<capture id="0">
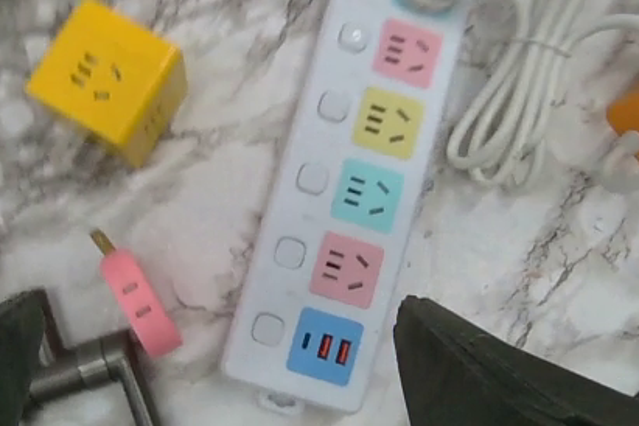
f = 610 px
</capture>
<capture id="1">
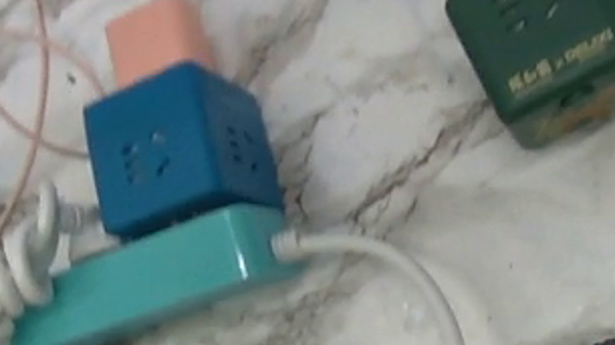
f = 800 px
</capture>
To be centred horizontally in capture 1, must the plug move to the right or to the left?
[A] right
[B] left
[B] left

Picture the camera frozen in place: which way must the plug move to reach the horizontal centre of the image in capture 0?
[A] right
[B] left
[A] right

